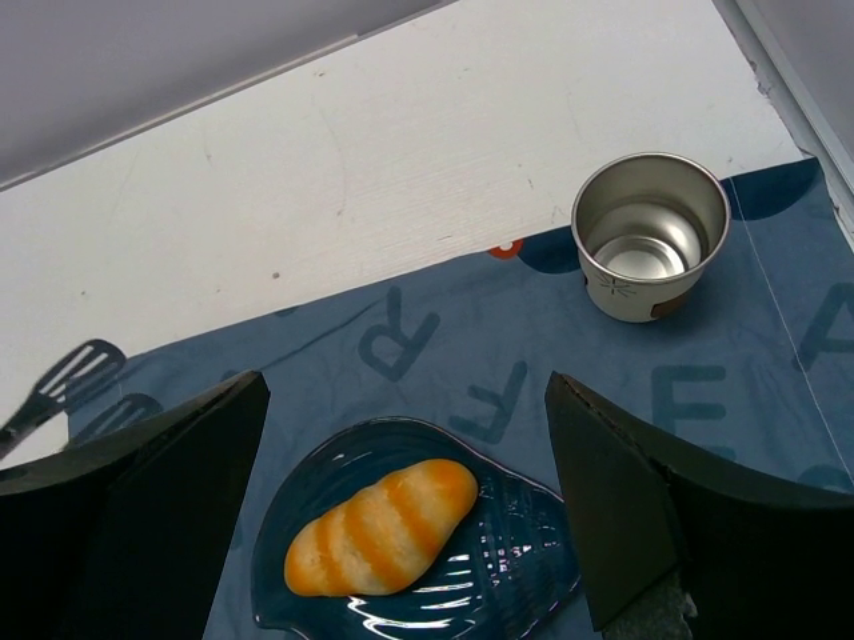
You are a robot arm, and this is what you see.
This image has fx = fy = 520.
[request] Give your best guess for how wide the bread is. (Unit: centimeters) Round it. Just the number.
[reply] 6
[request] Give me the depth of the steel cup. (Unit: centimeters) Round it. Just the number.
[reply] 34
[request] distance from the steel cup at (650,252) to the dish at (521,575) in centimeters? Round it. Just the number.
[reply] 22
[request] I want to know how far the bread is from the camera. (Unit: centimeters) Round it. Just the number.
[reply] 30
